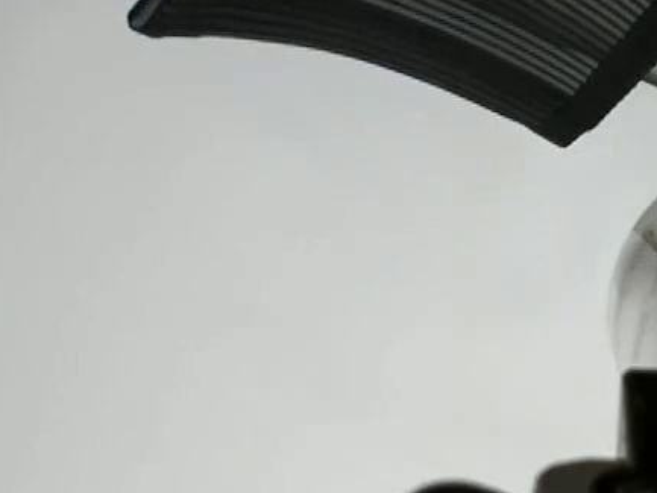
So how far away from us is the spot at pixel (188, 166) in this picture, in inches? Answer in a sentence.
The spot at pixel (188, 166) is at a depth of 43.7 in.
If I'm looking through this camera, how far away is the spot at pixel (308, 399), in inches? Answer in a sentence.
In this image, the depth of the spot at pixel (308, 399) is roughly 44.8 in.
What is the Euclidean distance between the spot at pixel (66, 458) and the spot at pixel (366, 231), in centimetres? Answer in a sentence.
The real-world distance between the spot at pixel (66, 458) and the spot at pixel (366, 231) is approximately 41.5 cm.
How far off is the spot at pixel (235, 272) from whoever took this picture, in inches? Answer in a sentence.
The distance between the lens and the spot at pixel (235, 272) is 44.3 in.
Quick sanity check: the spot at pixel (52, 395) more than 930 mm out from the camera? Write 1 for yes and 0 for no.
1
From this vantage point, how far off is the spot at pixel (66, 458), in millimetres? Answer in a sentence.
The spot at pixel (66, 458) appears at a camera distance of 1212 mm.
